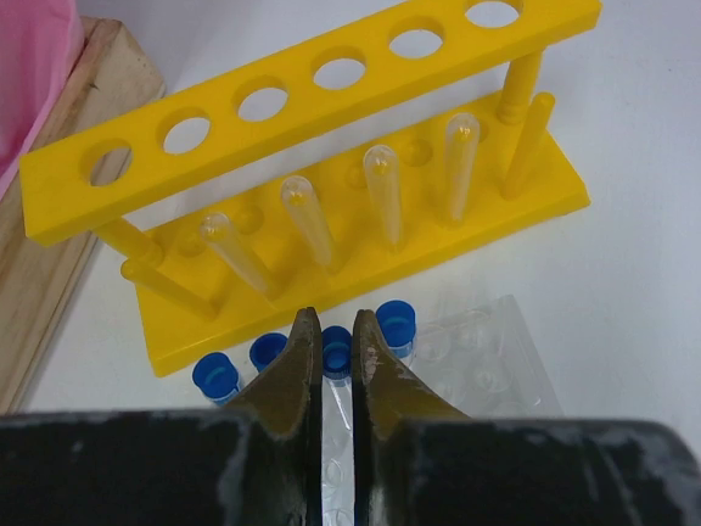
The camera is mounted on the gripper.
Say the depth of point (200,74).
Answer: 31.1cm
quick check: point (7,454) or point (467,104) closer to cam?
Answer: point (7,454)
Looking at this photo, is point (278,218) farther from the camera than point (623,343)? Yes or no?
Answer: yes
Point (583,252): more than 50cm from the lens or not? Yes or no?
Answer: no
